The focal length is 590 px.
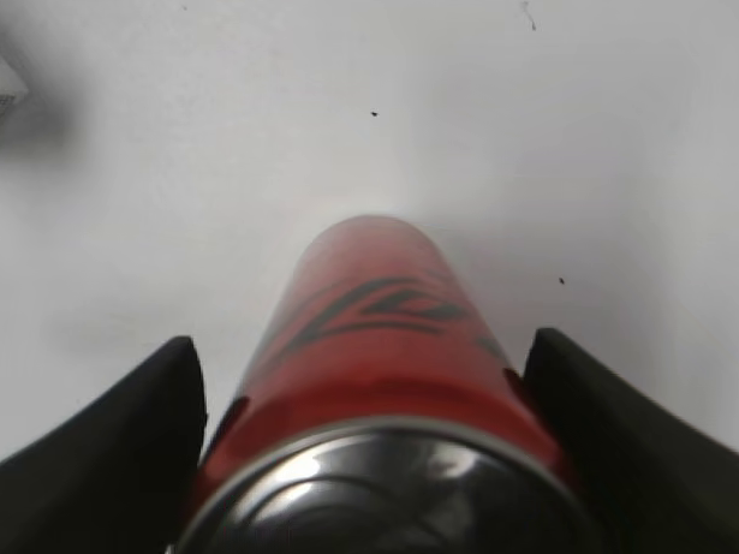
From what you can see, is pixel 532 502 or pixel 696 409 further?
pixel 696 409

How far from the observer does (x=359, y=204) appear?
0.206m

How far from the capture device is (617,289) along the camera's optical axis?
0.693ft

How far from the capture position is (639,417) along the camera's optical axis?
8.7cm

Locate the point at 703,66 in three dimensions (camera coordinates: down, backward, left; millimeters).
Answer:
(-70, -195, -111)

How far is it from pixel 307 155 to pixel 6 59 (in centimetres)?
10.5

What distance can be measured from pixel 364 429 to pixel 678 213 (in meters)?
0.173

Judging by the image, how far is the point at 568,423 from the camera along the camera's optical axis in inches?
3.95

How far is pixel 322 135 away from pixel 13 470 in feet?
0.487

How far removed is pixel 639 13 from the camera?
192mm

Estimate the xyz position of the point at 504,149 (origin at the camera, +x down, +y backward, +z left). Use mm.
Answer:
(-44, -202, -46)

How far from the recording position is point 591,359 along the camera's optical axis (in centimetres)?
10.5

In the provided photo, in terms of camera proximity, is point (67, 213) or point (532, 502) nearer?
point (532, 502)

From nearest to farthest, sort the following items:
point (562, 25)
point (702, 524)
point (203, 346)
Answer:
point (702, 524)
point (562, 25)
point (203, 346)

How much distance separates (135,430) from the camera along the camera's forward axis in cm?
8.9

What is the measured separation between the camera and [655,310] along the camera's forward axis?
213mm

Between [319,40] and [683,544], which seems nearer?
[683,544]

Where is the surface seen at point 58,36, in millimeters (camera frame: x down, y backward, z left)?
(-80, -197, 104)

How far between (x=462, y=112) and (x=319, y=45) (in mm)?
53

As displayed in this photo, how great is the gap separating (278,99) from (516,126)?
0.268 ft

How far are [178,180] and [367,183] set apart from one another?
0.066 m

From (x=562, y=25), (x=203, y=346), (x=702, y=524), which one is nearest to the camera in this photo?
(x=702, y=524)

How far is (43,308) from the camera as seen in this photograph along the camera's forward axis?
0.217m
